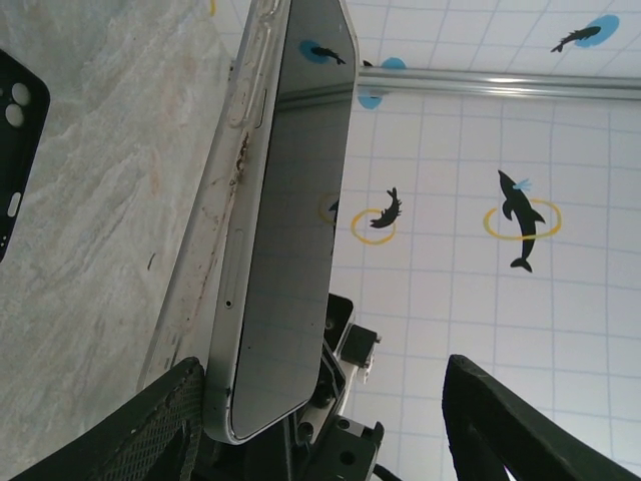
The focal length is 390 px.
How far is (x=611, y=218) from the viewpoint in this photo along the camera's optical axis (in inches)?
27.35

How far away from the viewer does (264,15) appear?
0.112 metres

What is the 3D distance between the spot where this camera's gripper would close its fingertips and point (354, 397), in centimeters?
62.8

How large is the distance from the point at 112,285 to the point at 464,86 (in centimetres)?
67.7

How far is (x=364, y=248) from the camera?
720mm

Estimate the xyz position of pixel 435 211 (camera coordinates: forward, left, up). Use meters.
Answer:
(0.722, -0.213, 0.056)

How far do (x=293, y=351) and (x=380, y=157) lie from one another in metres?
0.658

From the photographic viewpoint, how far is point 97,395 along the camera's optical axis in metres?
0.422

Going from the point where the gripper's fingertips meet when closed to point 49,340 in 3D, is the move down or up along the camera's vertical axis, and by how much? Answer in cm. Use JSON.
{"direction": "down", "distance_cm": 5.4}

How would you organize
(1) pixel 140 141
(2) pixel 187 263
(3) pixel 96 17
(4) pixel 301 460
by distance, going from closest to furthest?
(2) pixel 187 263 → (4) pixel 301 460 → (3) pixel 96 17 → (1) pixel 140 141

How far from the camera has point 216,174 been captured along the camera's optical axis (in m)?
0.104

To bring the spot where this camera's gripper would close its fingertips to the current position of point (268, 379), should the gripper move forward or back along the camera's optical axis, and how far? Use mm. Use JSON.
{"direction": "forward", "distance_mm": 19}

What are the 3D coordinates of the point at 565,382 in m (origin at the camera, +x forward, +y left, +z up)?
(0.655, -0.415, -0.236)

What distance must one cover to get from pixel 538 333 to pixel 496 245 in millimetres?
166

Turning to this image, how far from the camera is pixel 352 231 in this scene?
726 mm

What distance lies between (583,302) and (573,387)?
0.145 meters

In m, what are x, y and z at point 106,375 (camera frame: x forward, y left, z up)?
(0.437, 0.239, -0.149)

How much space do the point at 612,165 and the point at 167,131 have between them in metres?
0.763

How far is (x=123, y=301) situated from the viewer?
1.499 ft

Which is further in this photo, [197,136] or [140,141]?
[197,136]

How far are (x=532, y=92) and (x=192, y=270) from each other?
808 mm

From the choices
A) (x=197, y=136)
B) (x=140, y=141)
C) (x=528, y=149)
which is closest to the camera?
(x=140, y=141)

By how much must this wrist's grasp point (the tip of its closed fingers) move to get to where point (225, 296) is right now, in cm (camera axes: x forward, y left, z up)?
(0.2, 2.4, 2.0)

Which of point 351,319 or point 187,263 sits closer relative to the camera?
point 187,263

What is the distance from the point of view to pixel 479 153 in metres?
0.734

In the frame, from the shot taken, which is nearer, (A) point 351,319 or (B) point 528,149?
(A) point 351,319

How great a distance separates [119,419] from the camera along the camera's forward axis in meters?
0.065
